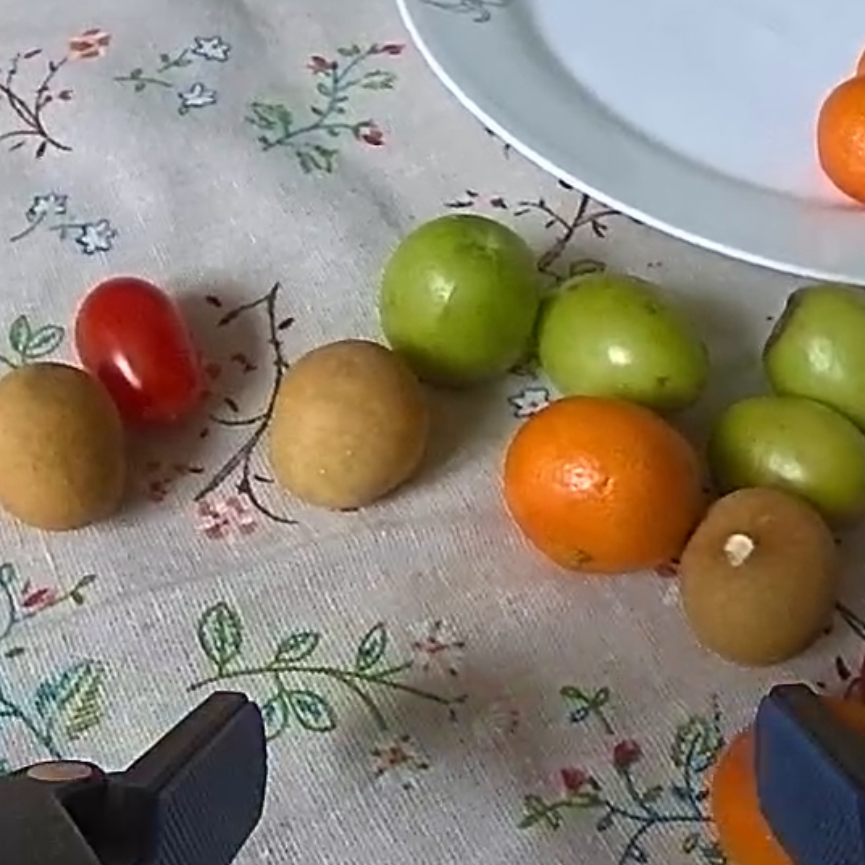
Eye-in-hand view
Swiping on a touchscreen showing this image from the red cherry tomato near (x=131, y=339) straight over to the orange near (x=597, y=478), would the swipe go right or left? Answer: right
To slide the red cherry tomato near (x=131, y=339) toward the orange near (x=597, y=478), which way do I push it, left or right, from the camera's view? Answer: right
